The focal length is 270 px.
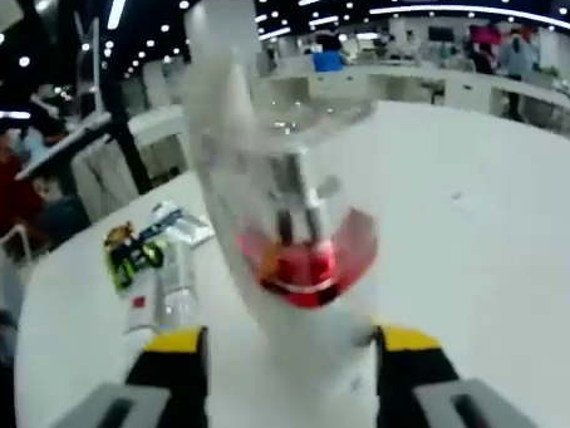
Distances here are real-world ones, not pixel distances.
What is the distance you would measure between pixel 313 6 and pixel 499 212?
6.091 m

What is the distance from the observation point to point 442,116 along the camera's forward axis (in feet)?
2.004

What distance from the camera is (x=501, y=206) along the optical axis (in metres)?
0.250

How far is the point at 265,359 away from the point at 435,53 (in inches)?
219.02

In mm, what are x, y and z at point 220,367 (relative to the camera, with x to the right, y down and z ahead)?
(-49, 115, 170)

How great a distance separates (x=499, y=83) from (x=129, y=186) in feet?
9.651

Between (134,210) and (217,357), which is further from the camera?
(134,210)

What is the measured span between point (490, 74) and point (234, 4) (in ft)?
13.943

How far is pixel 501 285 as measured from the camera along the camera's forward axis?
0.543ft

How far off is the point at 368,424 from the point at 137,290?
22.4 cm

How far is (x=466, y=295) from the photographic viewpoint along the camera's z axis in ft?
0.566

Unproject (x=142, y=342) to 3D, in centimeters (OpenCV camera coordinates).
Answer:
(-11.3, 10.1, 16.8)

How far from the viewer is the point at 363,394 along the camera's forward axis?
0.133m

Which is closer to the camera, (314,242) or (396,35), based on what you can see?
(314,242)

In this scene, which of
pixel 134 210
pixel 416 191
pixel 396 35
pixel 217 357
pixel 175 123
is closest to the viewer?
pixel 217 357

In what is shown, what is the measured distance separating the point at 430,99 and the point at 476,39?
155.6 cm

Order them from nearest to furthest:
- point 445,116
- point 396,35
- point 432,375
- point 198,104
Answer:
point 432,375, point 198,104, point 445,116, point 396,35

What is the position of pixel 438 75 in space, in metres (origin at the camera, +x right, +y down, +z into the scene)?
(1.322, -1.196, 1.755)

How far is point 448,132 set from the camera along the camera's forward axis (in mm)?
492

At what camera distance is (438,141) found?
0.457 metres

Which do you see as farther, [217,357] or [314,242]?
[217,357]

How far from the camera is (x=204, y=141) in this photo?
0.297 ft

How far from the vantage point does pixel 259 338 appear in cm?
18.9
